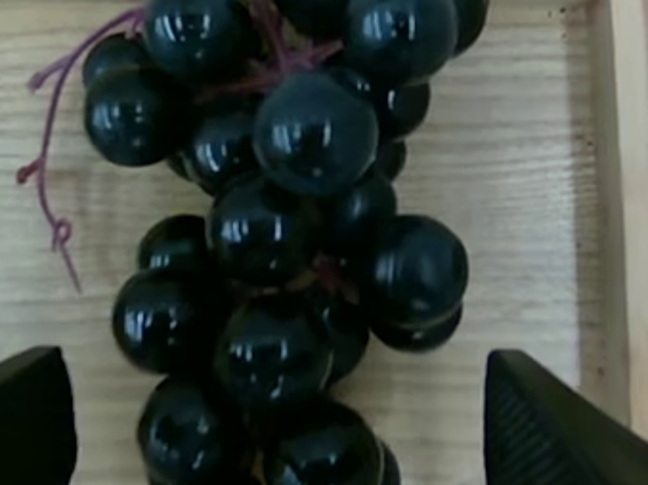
Prompt: distance camera the surface at (46, 401)
Response: 11.6 centimetres.

Prompt: closest to cam between the surface at (419, 16) and the surface at (115, 388)?
Response: The surface at (419, 16).

Prompt: depth of the surface at (540, 258) relative to the surface at (496, 434), how much more
Response: 6.8 centimetres.

Prompt: Between the surface at (255, 369) and the surface at (496, 161), what's closest to the camera?
Response: The surface at (255, 369).

Prompt: What distance is there between the surface at (496, 161) and the surface at (419, 16)?
Response: 6.5 centimetres.

Prompt: What's the distance between the surface at (540, 258) and the surface at (255, 369)?
Response: 8.4 centimetres.

